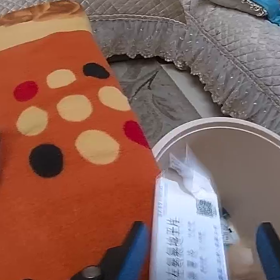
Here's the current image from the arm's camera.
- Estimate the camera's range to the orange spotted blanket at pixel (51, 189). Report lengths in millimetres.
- 159 mm from the camera.
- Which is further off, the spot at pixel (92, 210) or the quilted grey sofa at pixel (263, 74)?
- The quilted grey sofa at pixel (263, 74) is deeper.
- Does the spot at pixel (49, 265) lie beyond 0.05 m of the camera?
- yes
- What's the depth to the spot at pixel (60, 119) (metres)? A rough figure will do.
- About 0.20 m from the camera.
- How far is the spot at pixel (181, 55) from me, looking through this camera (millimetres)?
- 1093 mm or so.
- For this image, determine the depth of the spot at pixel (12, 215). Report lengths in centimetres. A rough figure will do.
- Roughly 14 cm from the viewpoint.
